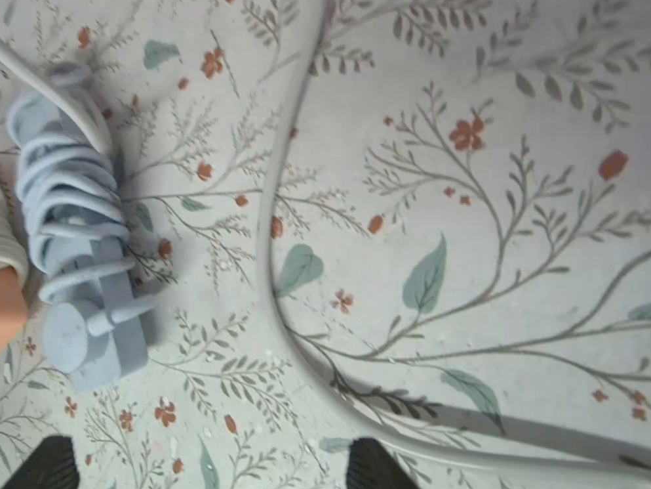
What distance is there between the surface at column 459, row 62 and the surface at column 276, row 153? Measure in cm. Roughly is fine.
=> Best guess: 9 cm.
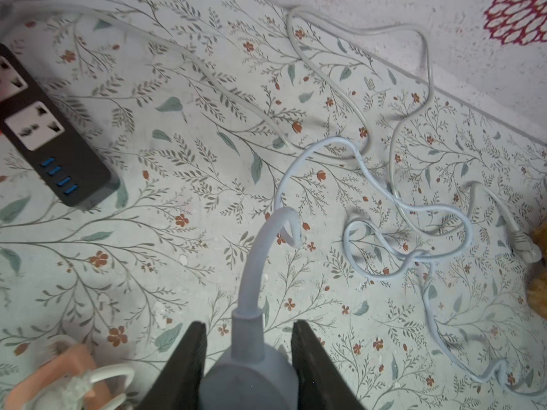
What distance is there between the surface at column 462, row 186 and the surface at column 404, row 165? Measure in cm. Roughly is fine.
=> Best guess: 13 cm.
